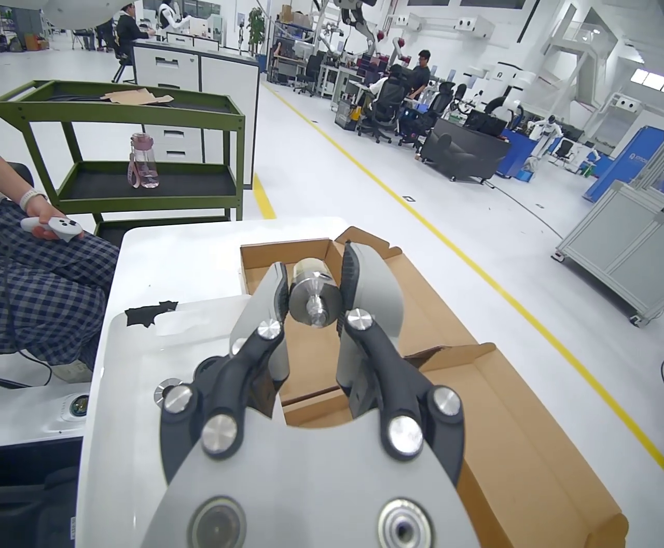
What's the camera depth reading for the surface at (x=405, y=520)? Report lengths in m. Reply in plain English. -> 0.04 metres.
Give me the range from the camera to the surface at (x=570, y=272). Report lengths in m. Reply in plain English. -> Close to 2.38 metres.
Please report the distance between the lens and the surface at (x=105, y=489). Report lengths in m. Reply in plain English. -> I'd say 0.27 metres.
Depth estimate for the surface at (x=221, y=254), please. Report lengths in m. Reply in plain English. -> Around 0.59 metres.
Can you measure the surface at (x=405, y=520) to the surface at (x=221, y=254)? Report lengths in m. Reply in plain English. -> My estimate is 0.61 metres.
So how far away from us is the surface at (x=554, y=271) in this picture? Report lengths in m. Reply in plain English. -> The camera is 2.30 metres from the surface at (x=554, y=271).
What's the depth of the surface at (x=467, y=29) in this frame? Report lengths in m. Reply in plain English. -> The surface at (x=467, y=29) sits about 4.67 metres away.
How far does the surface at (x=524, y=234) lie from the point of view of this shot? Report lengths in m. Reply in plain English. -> The surface at (x=524, y=234) sits about 2.82 metres away.
